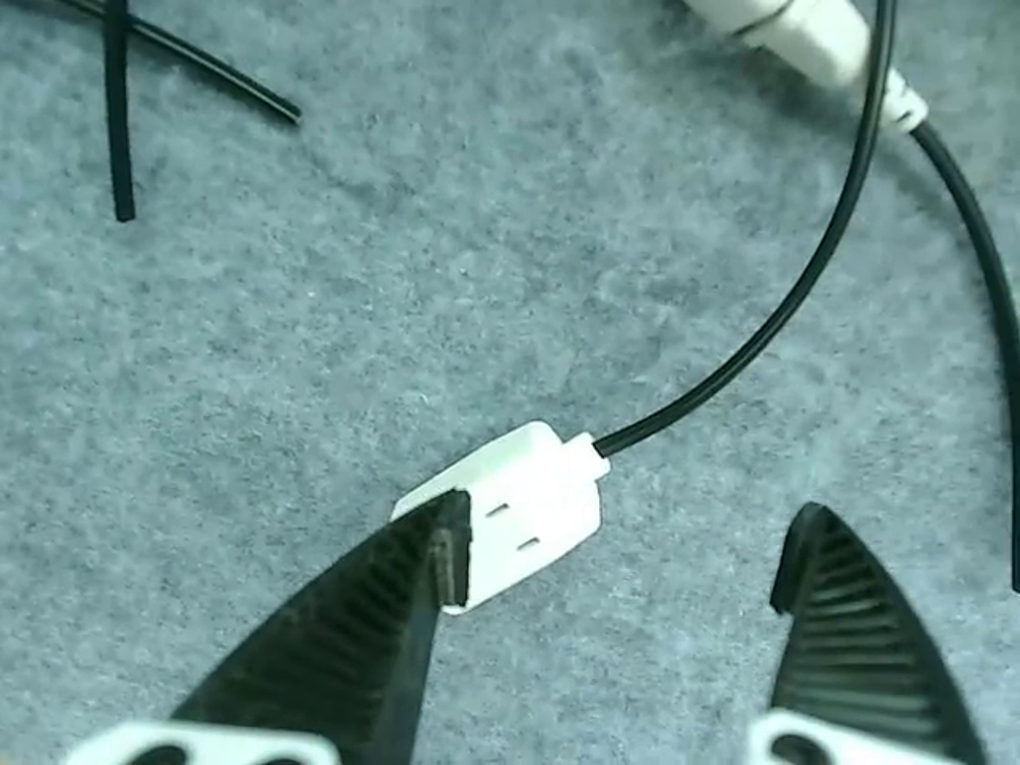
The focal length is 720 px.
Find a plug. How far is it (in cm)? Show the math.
Position in the image: (529, 482)
Edges: (477, 449), (545, 567)
Span in the image = sqrt((545 - 477)**2 + (567 - 449)**2) = 136 px
True span ~ 3.3 cm
Depth = focal length * true span / span in the image = 720 * 3.3 / 136 = 17.5 cm
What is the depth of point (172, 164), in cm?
16.7
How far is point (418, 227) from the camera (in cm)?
17.0
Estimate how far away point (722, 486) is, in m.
0.189
